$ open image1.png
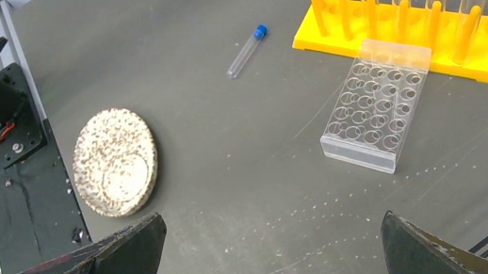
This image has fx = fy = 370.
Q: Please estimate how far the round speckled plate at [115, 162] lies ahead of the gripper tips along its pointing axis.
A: approximately 0.233 m
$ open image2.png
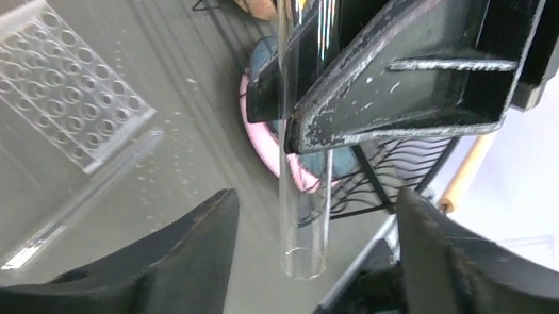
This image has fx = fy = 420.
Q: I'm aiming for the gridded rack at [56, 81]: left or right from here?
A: left
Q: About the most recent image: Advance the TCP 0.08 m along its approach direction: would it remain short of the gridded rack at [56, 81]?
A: yes
